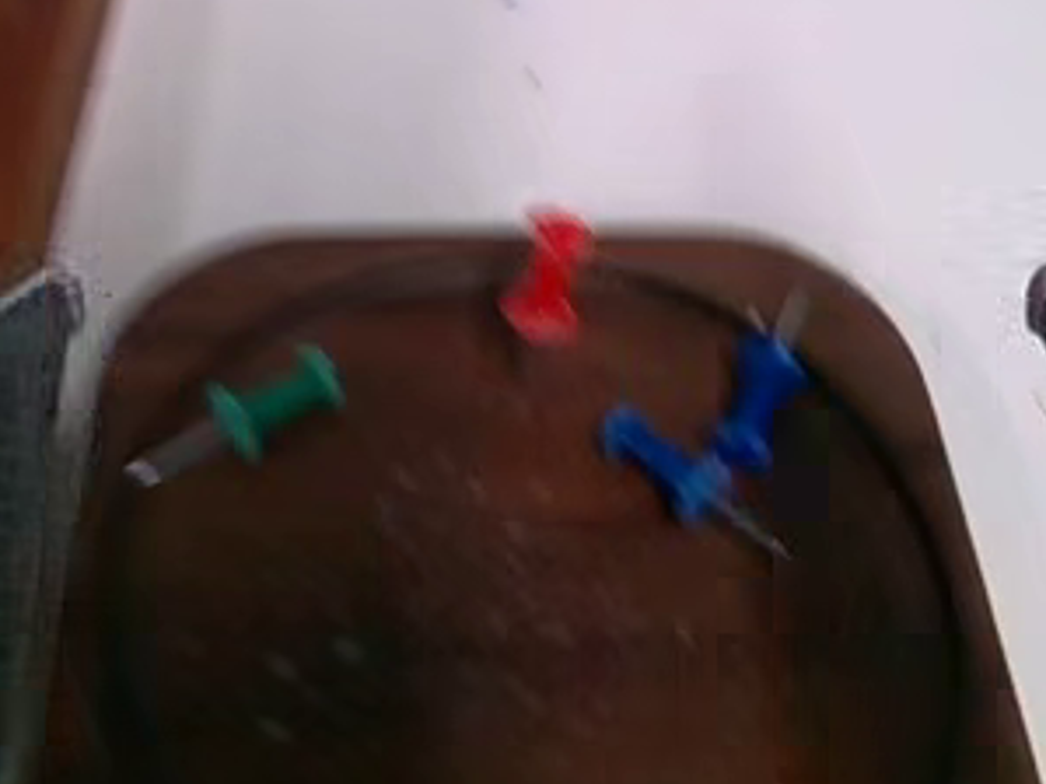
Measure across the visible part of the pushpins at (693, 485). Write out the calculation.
True span ≈ 2.2 cm
Endpoints: (610, 410), (766, 551)
Span in the image = √((766 - 610)² + (551 - 410)²) = 210 px
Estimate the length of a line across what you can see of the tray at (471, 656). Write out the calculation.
True span ≈ 9.4 cm
Endpoints: (57, 656), (1002, 656)
Span in the image = 1002 - 57 = 945 px
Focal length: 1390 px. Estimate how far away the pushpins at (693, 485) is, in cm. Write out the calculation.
Depth = focal length · true span / span in the image = 1390 · 2.2 / 210 = 14.6 cm
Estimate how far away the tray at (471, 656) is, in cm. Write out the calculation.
Depth = focal length · true span / span in the image = 1390 · 9.4 / 945 = 13.8 cm
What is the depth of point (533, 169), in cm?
18.7
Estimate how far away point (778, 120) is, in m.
0.193
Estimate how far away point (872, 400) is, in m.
0.155
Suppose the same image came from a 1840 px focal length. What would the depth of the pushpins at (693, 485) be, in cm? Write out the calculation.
Depth = focal length · true span / span in the image = 1840 · 2.2 / 210 = 19.3 cm
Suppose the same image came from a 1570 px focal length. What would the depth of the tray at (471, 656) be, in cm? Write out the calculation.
Depth = focal length · true span / span in the image = 1570 · 9.4 / 945 = 15.6 cm
